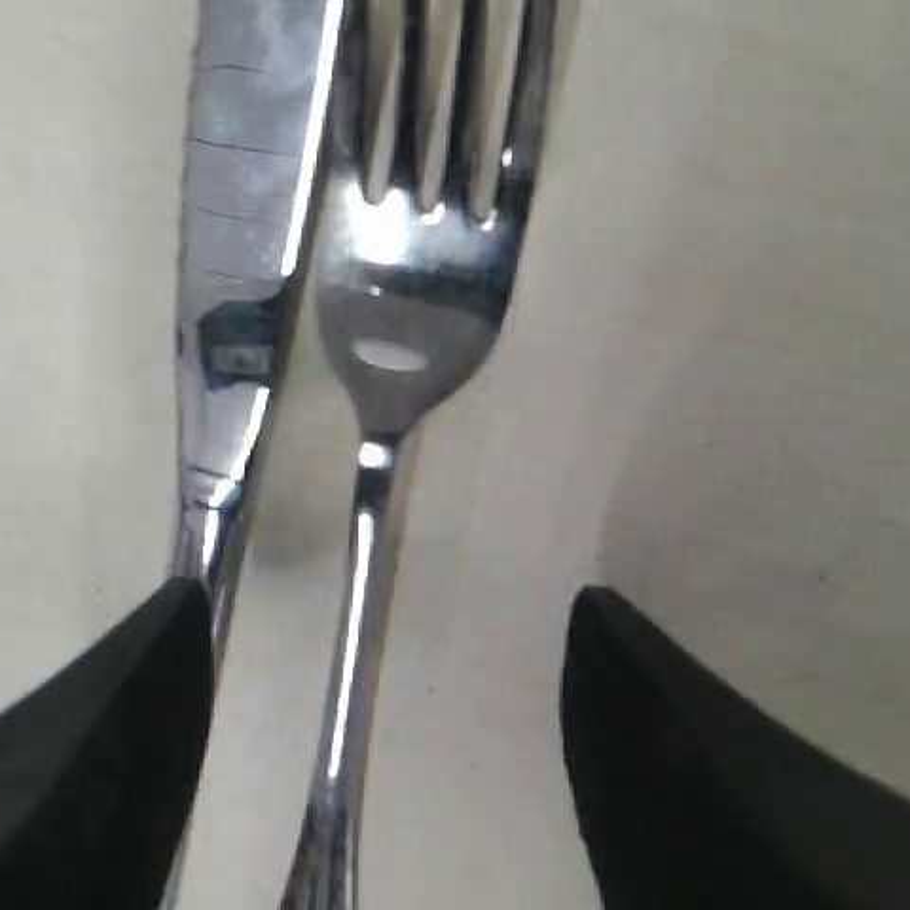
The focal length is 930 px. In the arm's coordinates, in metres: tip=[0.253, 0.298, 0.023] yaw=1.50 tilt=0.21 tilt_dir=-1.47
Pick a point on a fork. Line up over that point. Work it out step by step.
Fork: pixel (436, 109)
Going straight down, the gripper lands at: (402, 582)
Offset right in the image ≈ 0.001 m
Offset up in the image ≈ 0.068 m
Image right, in the arm's axes = (cos(yaw), sin(yaw)) = (cos(1.50), sin(1.50)) = (0.071, 0.997)
Image up, in the arm's axes = (-sin(yaw), cos(yaw)) = (-0.997, 0.071)
Move = offset right × image right + offset up × image up = 0.001 × (0.071, 0.997) + 0.068 × (-0.997, 0.071) = (-0.068, 0.006) m
Goal = tip + move = (0.253, 0.298) + (-0.068, 0.006) = (0.185, 0.304) m
Length of the move = √((-0.068)² + 0.006²) = 0.068 m
Lined up before the move (within 0.02 m)? 0.068 ≥ 0.02, so no
